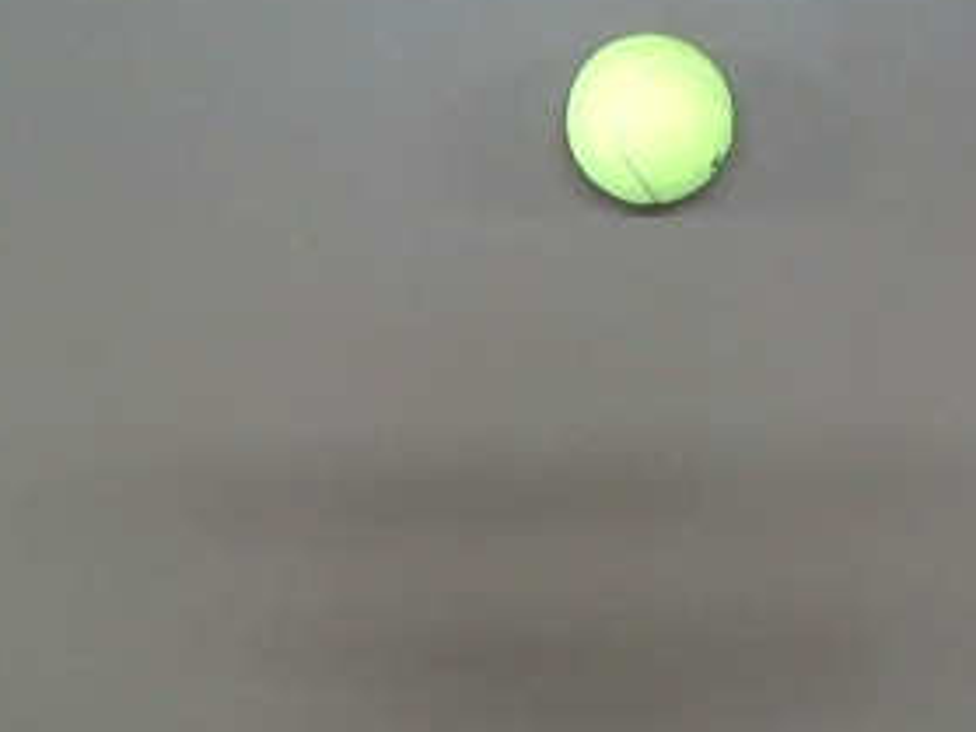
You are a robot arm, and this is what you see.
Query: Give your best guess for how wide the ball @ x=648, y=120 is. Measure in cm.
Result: Just about 6.5 cm.
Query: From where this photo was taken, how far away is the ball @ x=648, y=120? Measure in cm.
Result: 51.7 cm.
